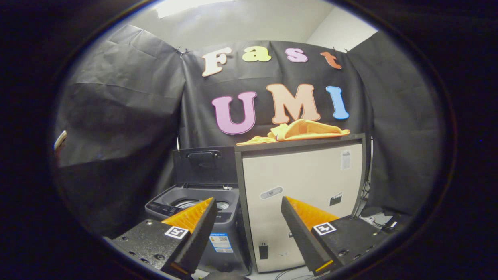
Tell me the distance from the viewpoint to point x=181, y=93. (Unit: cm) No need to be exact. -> 83 cm or so.
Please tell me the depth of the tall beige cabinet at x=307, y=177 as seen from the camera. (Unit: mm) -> That's 275 mm.
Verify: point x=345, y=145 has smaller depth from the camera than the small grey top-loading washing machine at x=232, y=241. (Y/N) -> Y
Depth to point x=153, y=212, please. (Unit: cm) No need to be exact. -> Roughly 31 cm from the viewpoint.
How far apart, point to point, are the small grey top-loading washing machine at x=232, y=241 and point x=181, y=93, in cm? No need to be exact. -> They're about 105 cm apart.
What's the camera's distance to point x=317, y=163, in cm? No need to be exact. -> I'd say 27 cm.
